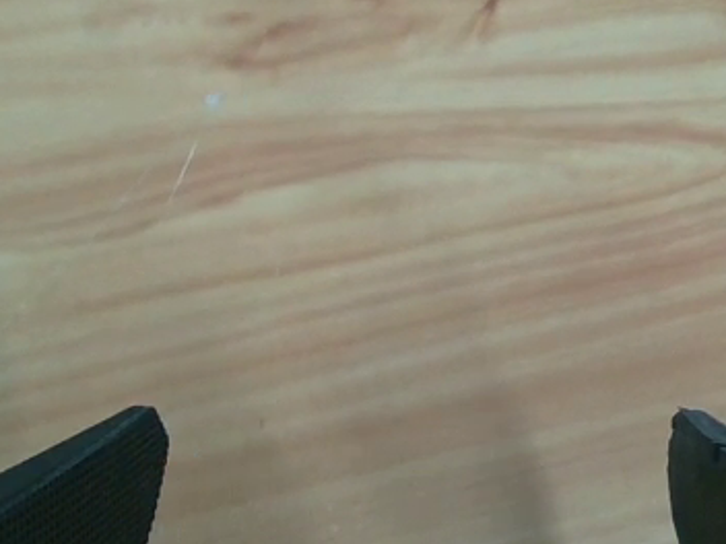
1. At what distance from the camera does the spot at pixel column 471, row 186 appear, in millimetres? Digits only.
235
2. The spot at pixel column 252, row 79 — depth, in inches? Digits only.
9.6
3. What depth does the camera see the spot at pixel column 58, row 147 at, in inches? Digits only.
8.9
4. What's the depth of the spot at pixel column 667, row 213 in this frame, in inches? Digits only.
9.4
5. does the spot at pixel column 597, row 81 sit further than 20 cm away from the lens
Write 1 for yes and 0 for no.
1
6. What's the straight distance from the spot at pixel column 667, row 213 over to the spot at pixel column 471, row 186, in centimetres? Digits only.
5.5
